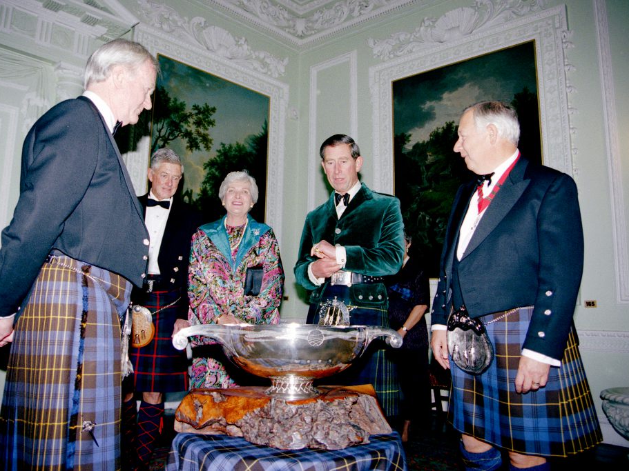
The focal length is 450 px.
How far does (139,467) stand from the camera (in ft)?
8.69

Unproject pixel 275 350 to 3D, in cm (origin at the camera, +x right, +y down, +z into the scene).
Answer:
(-11, 32, 125)

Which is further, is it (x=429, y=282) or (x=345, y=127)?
(x=345, y=127)

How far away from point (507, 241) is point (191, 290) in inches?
76.0

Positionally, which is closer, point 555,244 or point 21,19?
point 555,244

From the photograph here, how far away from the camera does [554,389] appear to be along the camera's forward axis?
147cm

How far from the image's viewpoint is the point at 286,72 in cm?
639

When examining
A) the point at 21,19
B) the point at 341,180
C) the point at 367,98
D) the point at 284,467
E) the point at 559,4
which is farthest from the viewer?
the point at 367,98

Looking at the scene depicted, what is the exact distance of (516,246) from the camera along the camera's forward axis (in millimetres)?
1585

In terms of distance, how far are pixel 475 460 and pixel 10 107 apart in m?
4.39

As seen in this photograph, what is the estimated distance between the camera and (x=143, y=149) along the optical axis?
15.4 ft

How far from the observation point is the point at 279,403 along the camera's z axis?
1210 millimetres

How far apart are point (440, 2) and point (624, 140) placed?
2592 mm

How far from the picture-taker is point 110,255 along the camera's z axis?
4.69 feet

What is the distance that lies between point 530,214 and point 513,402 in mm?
636

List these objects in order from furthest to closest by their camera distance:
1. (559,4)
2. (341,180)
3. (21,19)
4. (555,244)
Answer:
(559,4) → (21,19) → (341,180) → (555,244)

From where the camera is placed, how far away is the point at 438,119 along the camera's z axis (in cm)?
520

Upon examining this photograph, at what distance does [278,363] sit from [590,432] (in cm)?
104

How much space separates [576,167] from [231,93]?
3941 mm

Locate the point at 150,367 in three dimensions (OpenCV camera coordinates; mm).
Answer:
(-1068, 865, 2910)

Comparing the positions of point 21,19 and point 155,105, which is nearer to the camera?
point 21,19

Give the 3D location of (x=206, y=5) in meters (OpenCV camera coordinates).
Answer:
(-1.33, -2.83, 5.48)

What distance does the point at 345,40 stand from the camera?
6127 mm
